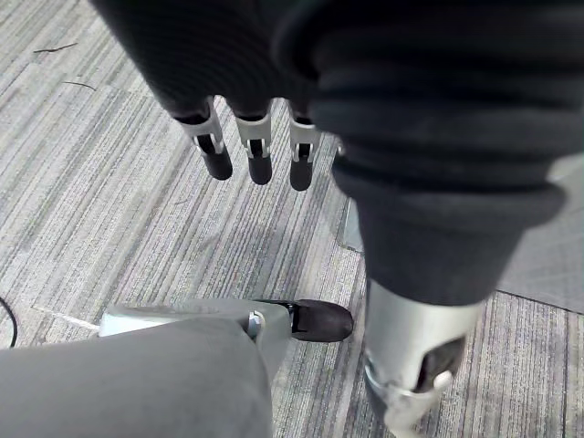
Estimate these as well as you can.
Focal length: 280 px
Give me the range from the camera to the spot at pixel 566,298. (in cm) about 45.6 centimeters
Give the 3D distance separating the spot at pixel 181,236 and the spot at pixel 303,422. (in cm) about 39.0 centimeters
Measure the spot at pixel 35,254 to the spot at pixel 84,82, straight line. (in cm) about 40.3 centimeters
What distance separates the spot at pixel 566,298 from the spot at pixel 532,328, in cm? about 8.6 centimeters
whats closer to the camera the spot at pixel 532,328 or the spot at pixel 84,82 the spot at pixel 532,328
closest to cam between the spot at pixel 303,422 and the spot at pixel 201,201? the spot at pixel 303,422
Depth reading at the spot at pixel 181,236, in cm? about 53.3 centimeters
